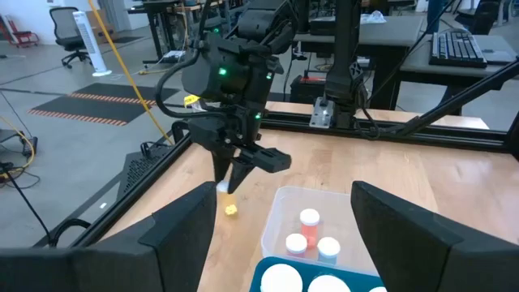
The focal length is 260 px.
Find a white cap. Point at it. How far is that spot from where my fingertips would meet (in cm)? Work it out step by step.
Where the fingertips would meet: at (285, 194), depth ≈ 11.0 cm
White cap: at (281, 280), depth ≈ 28.5 cm
Forward = object depth - fingertip depth = 28.5 - 11.0 = 17.5 cm
Right of the fingertips ≈ 1.2 cm
Down from the fingertips ≈ 12.5 cm
Distance = √(forward² + right² + down²) = √(17.5² + 1.2² + 12.5²) = 21.5 cm
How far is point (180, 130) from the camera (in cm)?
70.1
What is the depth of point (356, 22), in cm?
51.4
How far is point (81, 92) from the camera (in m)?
3.525
